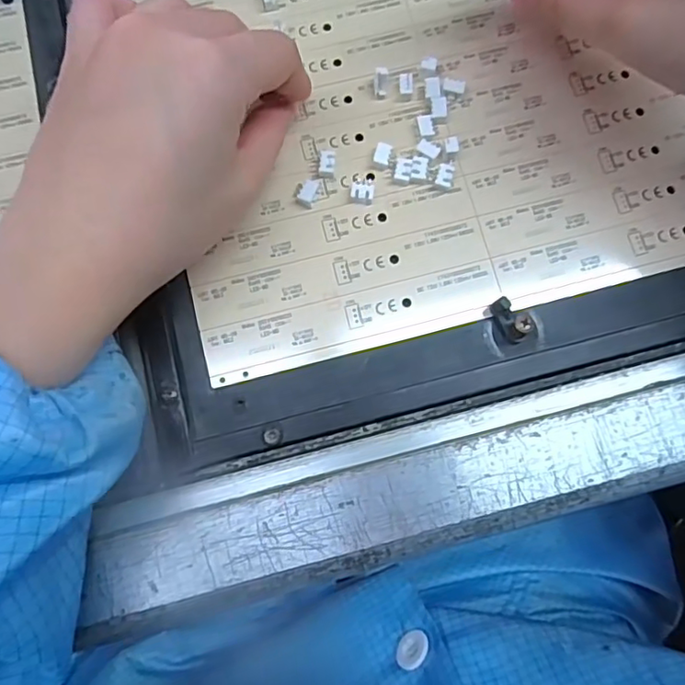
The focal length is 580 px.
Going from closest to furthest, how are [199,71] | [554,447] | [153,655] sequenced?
[199,71]
[554,447]
[153,655]

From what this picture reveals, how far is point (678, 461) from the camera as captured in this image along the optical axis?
0.754 feet

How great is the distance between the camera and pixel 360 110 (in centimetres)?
26.2

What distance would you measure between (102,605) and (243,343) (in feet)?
0.364

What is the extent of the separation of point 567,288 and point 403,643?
210 millimetres

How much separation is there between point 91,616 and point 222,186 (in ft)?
0.542

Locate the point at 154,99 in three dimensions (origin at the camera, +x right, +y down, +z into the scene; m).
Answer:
(-0.058, -0.075, 0.173)

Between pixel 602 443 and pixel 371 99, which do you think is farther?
pixel 371 99

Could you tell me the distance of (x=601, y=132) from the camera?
0.260 m

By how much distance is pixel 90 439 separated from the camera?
0.176m

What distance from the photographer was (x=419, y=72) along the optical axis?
0.257 m

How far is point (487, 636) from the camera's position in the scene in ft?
0.997

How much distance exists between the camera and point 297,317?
0.248m

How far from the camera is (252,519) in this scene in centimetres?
22.6

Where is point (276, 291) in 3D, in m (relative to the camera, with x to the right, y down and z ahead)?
(-0.029, -0.022, 0.249)

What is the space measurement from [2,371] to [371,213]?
0.514 ft

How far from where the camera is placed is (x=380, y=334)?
24.8cm

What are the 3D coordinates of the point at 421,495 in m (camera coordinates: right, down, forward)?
(0.031, 0.059, 0.228)

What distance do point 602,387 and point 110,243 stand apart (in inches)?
7.67

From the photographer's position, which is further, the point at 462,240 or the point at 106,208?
the point at 462,240

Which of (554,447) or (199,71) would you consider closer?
(199,71)

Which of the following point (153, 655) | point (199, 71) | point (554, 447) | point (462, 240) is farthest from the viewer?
point (153, 655)

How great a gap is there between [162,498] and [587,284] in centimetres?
20.1
